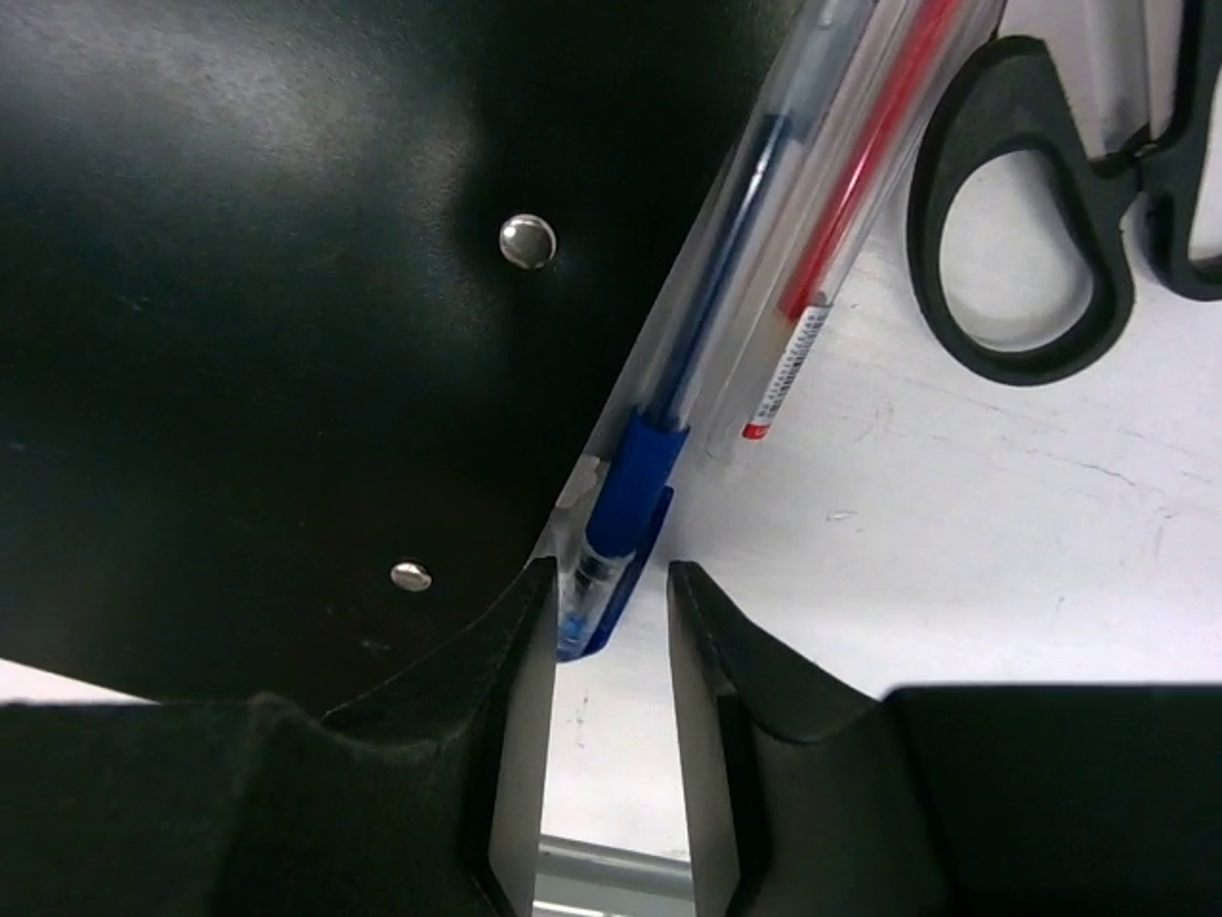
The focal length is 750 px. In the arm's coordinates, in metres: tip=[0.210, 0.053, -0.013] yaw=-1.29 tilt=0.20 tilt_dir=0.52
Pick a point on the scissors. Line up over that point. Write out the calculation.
Scissors: pixel (1012, 100)
Spot straight below the gripper: (610, 581)
Error right in the picture: about 0.050 m
Error up in the picture: about 0.089 m
Picture right, in the arm's axes = (cos(yaw), sin(yaw)) = (cos(-1.29), sin(-1.29)) = (0.277, -0.961)
Picture up, in the arm's axes = (-sin(yaw), cos(yaw)) = (0.961, 0.277)
Move = error right * picture right + error up * picture up = 0.050 * (0.277, -0.961) + 0.089 * (0.961, 0.277) = (0.099, -0.023) m
New position = tip + move = (0.210, 0.053) + (0.099, -0.023) = (0.309, 0.030) m
Distance to move = sqrt(0.099^2 + (-0.023)^2) = 0.102 m
Lined up already (within 0.02 m)? 0.102 >= 0.02, so no
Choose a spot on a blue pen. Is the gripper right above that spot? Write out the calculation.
Blue pen: pixel (812, 62)
Spot straight below the gripper: (610, 581)
Error right in the picture: about 0.026 m
Error up in the picture: about 0.091 m
Picture right, in the arm's axes = (cos(yaw), sin(yaw)) = (cos(-1.29), sin(-1.29)) = (0.277, -0.961)
Picture up, in the arm's axes = (-sin(yaw), cos(yaw)) = (0.961, 0.277)
Move = error right * picture right + error up * picture up = 0.026 * (0.277, -0.961) + 0.091 * (0.961, 0.277) = (0.095, 0.000) m
New position = tip + move = (0.210, 0.053) + (0.095, 0.000) = (0.305, 0.053) m
Distance to move = sqrt(0.095^2 + 0.000^2) = 0.095 m
Lined up (within 0.02 m)? 0.095 >= 0.02, so no
